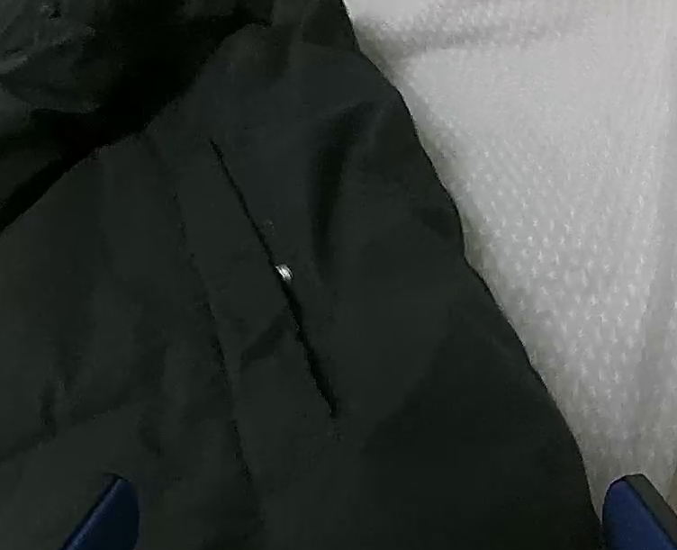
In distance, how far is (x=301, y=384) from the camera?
0.150 meters

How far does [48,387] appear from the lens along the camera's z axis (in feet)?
0.646

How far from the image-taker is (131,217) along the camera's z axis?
8.82 inches

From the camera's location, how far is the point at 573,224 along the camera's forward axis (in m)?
0.183

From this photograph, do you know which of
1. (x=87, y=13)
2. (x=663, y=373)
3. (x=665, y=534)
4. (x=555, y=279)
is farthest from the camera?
(x=87, y=13)

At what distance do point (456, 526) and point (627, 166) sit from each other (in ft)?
0.486

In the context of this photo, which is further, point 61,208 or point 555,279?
point 61,208

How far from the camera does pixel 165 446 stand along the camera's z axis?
161mm

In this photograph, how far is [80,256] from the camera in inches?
8.88

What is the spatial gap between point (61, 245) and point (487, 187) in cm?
18.8

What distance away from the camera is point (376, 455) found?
0.398 feet

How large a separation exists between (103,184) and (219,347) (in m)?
0.120

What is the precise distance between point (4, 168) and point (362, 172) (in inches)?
8.22

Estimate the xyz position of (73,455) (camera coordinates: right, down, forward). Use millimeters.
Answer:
(-97, 63, 175)

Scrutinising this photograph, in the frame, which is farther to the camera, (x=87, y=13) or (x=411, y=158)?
(x=87, y=13)

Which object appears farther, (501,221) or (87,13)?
(87,13)

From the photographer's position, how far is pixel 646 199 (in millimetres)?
175

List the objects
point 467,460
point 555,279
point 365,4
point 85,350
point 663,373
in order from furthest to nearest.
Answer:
point 365,4 > point 85,350 > point 555,279 > point 663,373 > point 467,460

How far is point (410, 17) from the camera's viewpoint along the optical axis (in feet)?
0.896

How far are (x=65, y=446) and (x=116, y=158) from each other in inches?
5.39

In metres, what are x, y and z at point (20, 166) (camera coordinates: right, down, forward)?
(-0.170, -0.060, 0.257)

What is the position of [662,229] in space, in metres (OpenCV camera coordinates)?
(0.111, -0.018, 0.167)

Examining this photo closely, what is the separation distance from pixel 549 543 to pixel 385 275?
3.18 inches
